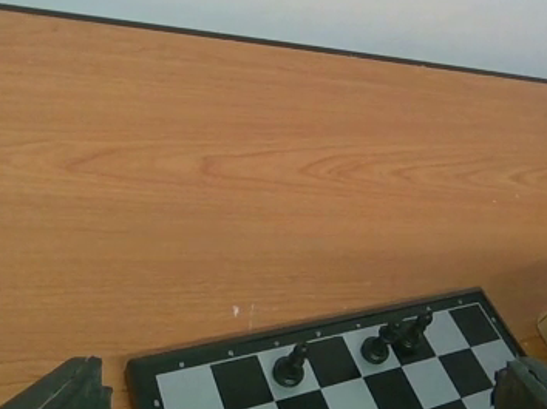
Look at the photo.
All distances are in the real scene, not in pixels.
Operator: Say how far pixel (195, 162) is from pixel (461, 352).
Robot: 10.1 in
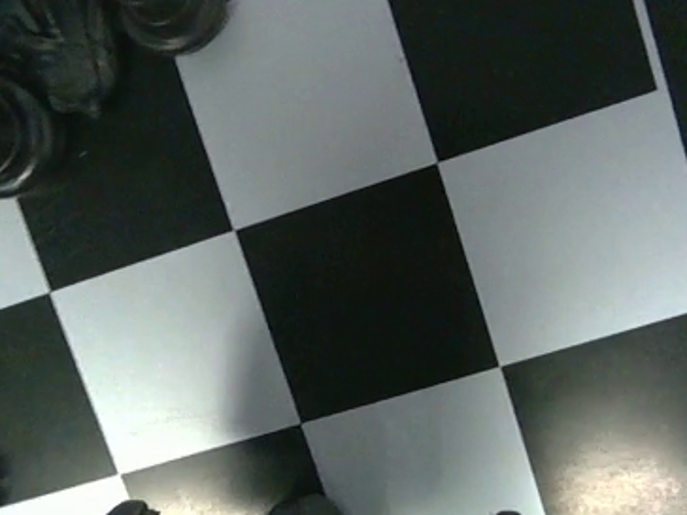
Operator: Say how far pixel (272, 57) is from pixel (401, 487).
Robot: 2.7 in
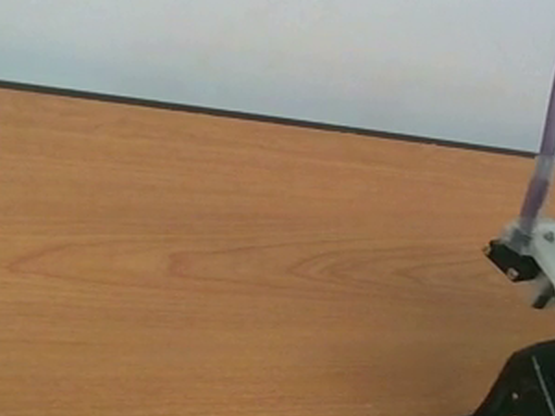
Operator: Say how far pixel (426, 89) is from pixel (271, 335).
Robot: 15.2 in
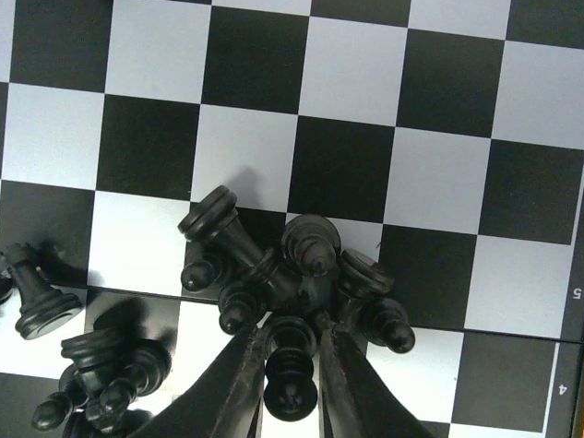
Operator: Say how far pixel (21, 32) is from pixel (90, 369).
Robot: 4.3 in
